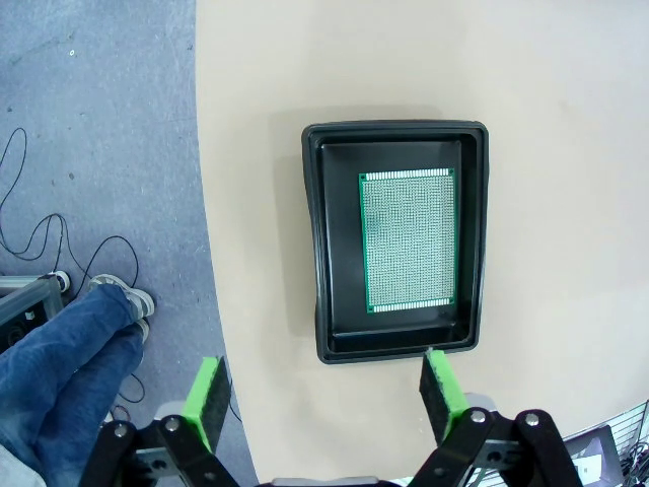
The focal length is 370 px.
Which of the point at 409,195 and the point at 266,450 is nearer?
the point at 409,195

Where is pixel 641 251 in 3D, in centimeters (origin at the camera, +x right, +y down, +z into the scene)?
(36.7, 0.3, 31.0)

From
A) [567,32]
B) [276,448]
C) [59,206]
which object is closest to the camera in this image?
[567,32]

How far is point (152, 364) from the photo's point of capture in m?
1.302

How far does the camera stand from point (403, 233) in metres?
0.295

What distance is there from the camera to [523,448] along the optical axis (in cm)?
8.5

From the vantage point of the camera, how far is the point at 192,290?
1222 mm

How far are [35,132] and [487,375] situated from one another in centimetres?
156.6

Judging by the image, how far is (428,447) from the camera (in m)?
0.362

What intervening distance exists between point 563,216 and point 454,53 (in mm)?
181

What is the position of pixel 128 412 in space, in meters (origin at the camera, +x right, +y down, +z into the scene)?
(-0.885, 0.739, 1.374)

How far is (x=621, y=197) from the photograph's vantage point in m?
0.293

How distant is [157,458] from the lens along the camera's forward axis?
0.087m

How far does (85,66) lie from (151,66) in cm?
28.5

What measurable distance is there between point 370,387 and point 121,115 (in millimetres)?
1179

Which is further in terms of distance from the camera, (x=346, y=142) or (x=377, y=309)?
(x=377, y=309)

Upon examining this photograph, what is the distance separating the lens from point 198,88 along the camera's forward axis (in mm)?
262
